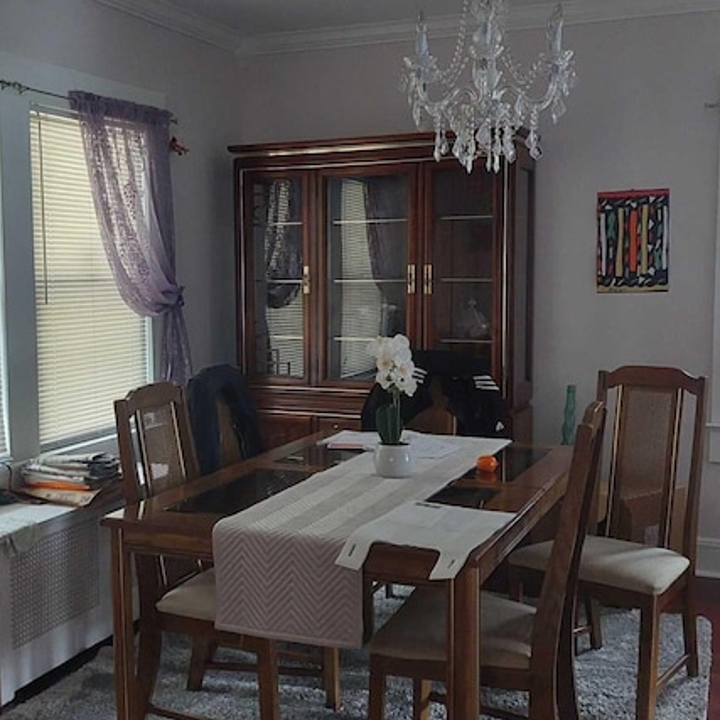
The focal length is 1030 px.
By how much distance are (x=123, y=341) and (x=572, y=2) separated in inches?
98.5

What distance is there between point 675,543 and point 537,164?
2.00 m

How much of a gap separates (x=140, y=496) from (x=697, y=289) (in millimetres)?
2833

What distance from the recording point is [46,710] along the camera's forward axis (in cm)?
317

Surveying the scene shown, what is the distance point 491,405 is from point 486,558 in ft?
6.87

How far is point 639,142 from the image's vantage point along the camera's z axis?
4700mm

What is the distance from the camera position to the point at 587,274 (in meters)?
4.81

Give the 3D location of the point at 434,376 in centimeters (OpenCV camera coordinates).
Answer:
(32, 7, 447)

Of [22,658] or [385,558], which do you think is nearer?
[385,558]

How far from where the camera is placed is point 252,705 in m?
3.22

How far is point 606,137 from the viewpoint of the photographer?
4.75 meters

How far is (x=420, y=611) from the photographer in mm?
2653

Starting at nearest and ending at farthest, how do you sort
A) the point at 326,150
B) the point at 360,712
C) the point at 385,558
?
the point at 385,558 → the point at 360,712 → the point at 326,150

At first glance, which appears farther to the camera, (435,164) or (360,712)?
(435,164)

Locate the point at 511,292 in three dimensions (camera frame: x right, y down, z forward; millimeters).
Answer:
(660, -295, 4535)

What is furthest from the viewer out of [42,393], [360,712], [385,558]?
[42,393]

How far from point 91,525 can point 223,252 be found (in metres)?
1.95

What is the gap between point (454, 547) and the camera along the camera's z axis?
2.35 metres

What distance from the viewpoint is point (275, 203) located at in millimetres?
4972

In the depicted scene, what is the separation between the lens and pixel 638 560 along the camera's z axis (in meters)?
3.17

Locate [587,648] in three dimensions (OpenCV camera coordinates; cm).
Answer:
(82, 104, 374)

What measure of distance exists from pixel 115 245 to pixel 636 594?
8.01 ft

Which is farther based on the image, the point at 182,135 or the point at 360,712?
the point at 182,135
